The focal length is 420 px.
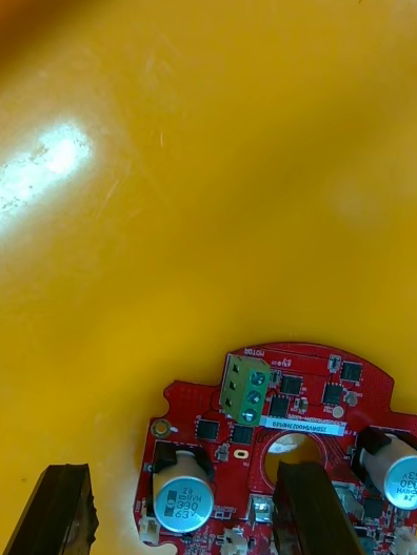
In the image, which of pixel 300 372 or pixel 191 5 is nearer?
pixel 191 5

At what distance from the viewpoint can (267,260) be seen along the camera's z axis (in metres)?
0.12

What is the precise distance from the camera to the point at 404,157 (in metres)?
0.12

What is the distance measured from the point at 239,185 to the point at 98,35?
5.2cm

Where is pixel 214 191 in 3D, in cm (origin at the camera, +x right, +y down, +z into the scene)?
(0.2, -2.3, 11.4)

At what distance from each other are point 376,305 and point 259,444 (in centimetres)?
5.5

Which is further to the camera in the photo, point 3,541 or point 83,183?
point 3,541

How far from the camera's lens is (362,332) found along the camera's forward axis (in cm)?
12.8

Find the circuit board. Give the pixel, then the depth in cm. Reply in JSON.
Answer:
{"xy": [261, 449], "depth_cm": 12.6}

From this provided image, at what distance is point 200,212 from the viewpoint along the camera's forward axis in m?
0.12

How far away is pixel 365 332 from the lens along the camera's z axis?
129 millimetres

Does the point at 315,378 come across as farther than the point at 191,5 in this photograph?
Yes

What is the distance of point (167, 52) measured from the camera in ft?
0.34

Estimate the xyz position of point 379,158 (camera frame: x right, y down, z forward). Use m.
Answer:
(0.048, -0.033, 0.117)

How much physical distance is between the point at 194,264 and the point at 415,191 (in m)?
0.07

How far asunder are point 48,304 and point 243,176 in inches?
2.57

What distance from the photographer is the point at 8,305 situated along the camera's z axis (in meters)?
0.11

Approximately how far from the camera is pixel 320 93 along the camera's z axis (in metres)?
0.11
